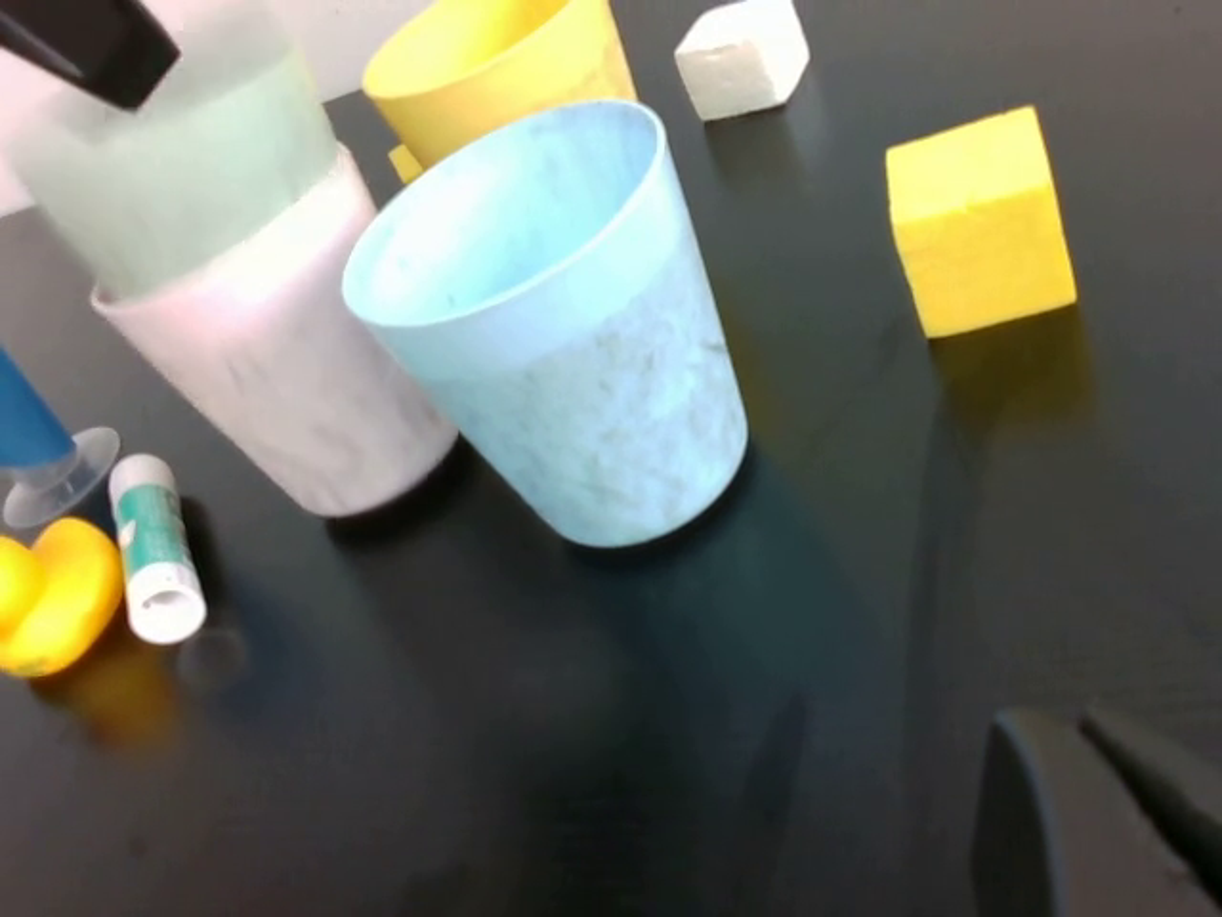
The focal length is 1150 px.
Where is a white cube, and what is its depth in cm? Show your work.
Position in the image: (745, 56)
Edges: (679, 73), (807, 41)
Size in pixels = √((807 − 679)² + (73 − 41)²) = 132 px
Actual size ≈ 4.2 cm
Depth = focal length × actual size ÷ size in pixels = 1150 × 4.2 ÷ 132 = 36.6 cm
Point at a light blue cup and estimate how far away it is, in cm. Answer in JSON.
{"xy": [600, 344], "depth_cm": 21.5}
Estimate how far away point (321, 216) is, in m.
0.262
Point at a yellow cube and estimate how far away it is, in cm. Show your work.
Position in the image: (978, 230)
Edges: (953, 128), (1003, 322)
Size in pixels = √((1003 − 953)² + (322 − 128)²) = 200 px
Actual size ≈ 4.4 cm
Depth = focal length × actual size ÷ size in pixels = 1150 × 4.4 ÷ 200 = 25.3 cm
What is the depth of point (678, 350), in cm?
22.8
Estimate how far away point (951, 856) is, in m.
0.181
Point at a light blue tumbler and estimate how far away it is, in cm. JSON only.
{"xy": [52, 467], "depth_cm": 40.6}
